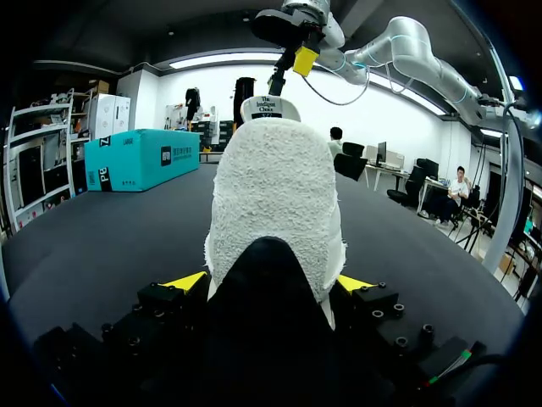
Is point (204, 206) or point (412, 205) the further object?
point (412, 205)

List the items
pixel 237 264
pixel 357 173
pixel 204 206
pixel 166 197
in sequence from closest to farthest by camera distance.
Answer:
pixel 237 264 → pixel 204 206 → pixel 166 197 → pixel 357 173

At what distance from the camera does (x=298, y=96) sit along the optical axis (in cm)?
272.3

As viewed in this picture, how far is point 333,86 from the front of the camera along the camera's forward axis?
8.630ft

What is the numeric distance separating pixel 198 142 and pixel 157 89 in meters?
3.63

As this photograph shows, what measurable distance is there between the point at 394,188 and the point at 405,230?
366.0 cm

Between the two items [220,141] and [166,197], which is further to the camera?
[220,141]

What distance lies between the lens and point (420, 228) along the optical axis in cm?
26.8

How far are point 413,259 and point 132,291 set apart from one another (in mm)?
312

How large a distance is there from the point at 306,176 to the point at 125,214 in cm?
31.2

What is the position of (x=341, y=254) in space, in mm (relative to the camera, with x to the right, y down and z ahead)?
(38, 25, 87)

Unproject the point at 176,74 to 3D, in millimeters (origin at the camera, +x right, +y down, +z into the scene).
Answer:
(-1920, -2775, 2555)

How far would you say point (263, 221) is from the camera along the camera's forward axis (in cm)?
7.3

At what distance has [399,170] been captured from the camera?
291.3cm

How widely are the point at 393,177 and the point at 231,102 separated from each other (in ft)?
11.29

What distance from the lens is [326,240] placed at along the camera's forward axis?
7.5cm

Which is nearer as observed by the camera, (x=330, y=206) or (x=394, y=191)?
(x=330, y=206)

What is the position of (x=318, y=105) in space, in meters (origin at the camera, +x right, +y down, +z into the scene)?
(0.881, -1.849, 2.765)

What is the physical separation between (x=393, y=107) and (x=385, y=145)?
4.122 ft

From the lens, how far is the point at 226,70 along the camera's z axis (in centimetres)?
258.5

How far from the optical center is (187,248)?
17.9 cm

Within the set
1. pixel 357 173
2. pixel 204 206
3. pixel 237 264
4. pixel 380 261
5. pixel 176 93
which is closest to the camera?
pixel 237 264

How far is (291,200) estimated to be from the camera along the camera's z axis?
7.3 cm
